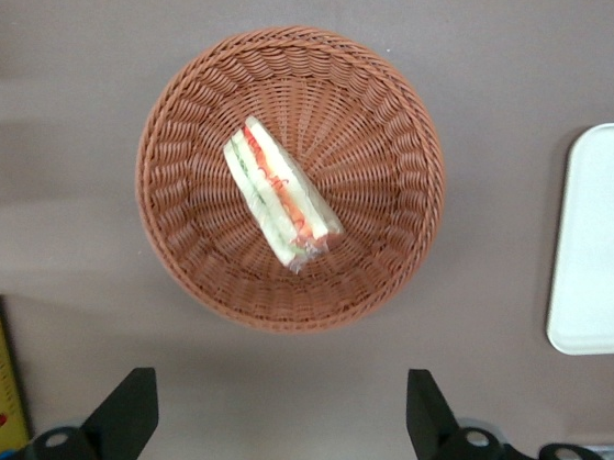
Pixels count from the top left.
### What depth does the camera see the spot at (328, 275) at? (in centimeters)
It's roughly 47.3 centimeters from the lens.

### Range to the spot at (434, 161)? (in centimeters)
It's roughly 39.2 centimeters from the lens.

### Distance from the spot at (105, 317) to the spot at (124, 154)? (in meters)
0.198 meters or so.

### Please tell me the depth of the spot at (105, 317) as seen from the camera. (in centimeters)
51.0 centimeters or so.

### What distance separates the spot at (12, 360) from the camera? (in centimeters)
Roughly 52.9 centimeters from the viewpoint.

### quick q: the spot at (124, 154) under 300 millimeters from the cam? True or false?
false

